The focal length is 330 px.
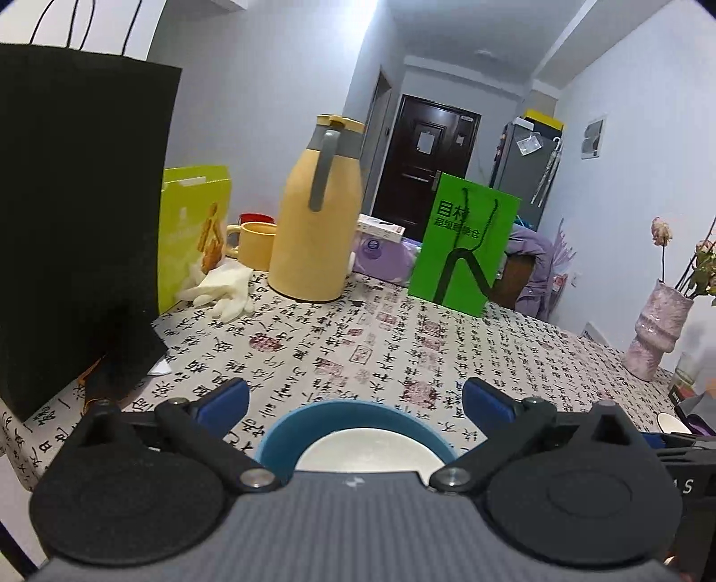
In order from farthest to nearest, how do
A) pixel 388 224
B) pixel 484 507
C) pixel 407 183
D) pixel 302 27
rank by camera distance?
pixel 407 183, pixel 302 27, pixel 388 224, pixel 484 507

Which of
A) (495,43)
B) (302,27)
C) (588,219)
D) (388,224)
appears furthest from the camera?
(495,43)

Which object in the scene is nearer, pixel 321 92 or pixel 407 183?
pixel 321 92

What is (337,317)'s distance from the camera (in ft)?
1.845

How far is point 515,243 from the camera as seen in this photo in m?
1.295

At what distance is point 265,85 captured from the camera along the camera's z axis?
2625 millimetres

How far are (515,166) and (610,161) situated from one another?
1.281m

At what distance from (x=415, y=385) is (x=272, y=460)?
10.44 inches

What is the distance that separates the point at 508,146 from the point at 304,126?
6.346 feet

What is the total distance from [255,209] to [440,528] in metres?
3.295

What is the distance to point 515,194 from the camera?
2.894 meters

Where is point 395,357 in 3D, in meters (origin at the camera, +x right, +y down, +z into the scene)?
(0.058, 0.088, 0.488)

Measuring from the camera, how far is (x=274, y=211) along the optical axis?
9.959ft

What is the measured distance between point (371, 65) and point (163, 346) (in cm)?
346.0

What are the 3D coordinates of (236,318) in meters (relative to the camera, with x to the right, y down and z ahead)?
(-0.180, 0.030, 0.478)

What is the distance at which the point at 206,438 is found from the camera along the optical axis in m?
0.073

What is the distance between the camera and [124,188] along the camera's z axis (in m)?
0.279

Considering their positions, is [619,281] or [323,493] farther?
[619,281]

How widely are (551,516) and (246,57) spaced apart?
3.651 metres

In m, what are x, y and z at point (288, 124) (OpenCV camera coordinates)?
(-0.622, -1.578, 2.722)

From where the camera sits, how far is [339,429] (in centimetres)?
26.8

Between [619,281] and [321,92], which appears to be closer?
[619,281]

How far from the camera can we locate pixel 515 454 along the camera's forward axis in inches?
2.64
